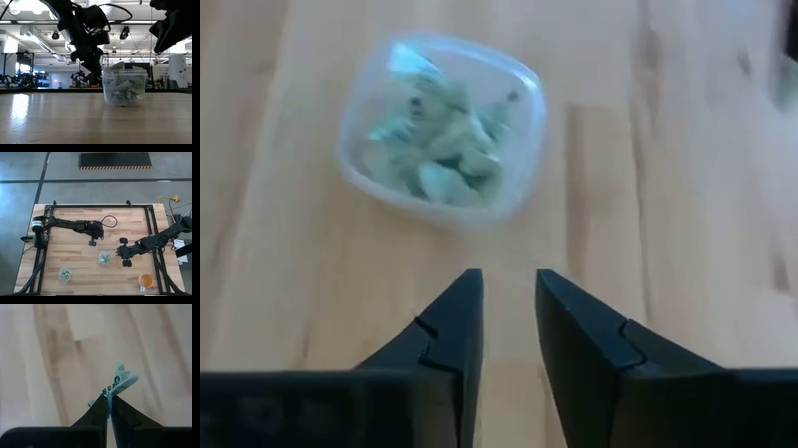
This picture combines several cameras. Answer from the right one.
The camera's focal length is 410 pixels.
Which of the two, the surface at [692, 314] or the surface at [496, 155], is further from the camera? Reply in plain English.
Of the surface at [692, 314] and the surface at [496, 155], the camera is farther from the surface at [692, 314].
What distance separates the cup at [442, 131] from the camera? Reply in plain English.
The z-distance from the camera to the cup at [442, 131] is 18.3 cm.
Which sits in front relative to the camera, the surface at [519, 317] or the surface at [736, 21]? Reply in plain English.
For the surface at [519, 317] versus the surface at [736, 21], closer to the camera is the surface at [519, 317].
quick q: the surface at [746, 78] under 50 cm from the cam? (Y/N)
Y
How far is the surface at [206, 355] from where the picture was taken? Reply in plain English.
The z-distance from the camera to the surface at [206, 355] is 18.7 cm.
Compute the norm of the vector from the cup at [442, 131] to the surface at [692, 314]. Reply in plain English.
The 3D distance between the cup at [442, 131] and the surface at [692, 314] comes to 16.7 cm.
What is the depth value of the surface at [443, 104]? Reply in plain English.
The surface at [443, 104] appears at a camera distance of 17.9 cm.
